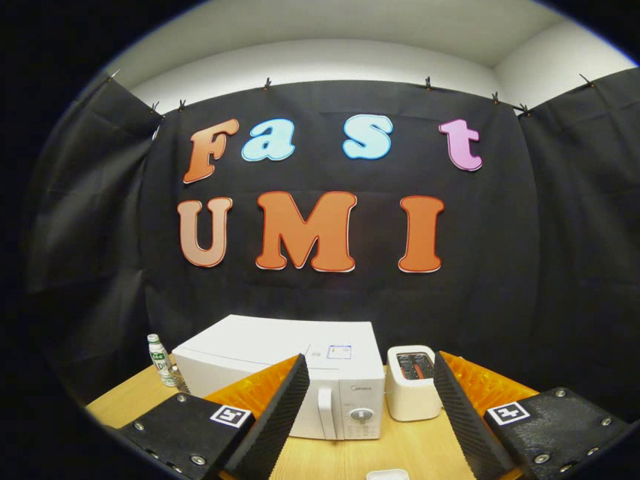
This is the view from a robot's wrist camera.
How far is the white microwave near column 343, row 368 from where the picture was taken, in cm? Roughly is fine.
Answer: 33 centimeters
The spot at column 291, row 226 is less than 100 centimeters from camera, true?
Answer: Yes
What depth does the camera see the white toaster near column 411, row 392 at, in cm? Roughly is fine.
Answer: 36 centimeters
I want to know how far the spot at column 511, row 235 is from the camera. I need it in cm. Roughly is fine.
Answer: 71 centimeters
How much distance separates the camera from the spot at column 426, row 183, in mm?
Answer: 786 millimeters
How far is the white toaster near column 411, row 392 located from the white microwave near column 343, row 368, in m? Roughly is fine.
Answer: 0.18 meters
